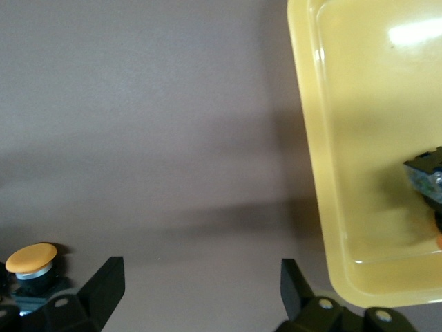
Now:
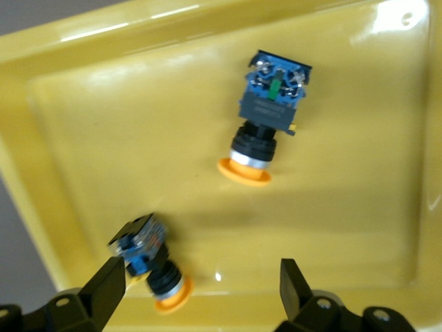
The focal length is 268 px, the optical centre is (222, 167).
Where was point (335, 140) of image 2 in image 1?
out of view
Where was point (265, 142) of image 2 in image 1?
out of view
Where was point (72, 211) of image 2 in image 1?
[332, 155]
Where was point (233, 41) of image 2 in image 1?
out of view
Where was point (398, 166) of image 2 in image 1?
out of view
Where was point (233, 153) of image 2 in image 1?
out of view
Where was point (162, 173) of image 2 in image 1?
out of view
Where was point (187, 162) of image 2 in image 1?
out of view
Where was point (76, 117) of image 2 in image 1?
[368, 39]
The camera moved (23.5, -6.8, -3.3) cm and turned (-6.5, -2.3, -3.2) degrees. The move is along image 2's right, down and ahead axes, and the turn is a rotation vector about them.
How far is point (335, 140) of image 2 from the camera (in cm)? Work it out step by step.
Match in image 1: out of view, so can't triangulate
Depth by eye ≈ 18.8 cm
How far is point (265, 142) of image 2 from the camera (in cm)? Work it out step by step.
Match in image 1: out of view, so can't triangulate
Depth by eye ≈ 17.3 cm
